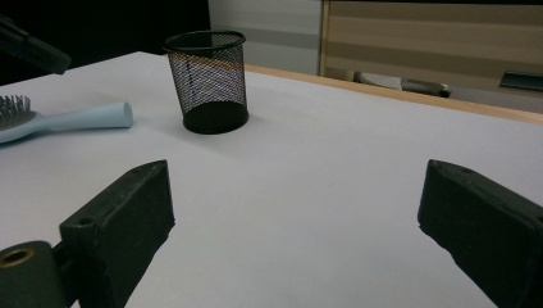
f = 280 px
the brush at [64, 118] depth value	0.329 m.
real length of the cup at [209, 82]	0.126 m.
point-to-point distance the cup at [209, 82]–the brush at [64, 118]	0.188 m.
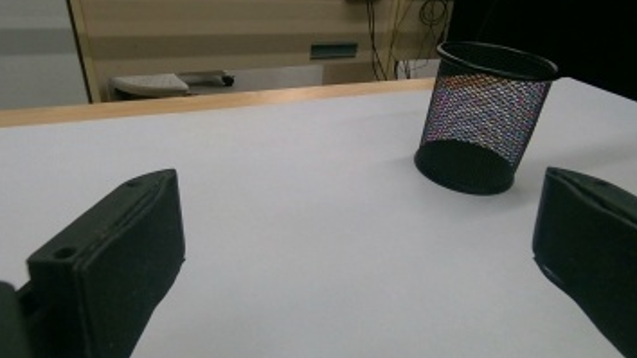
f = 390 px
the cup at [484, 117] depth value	0.275 m.
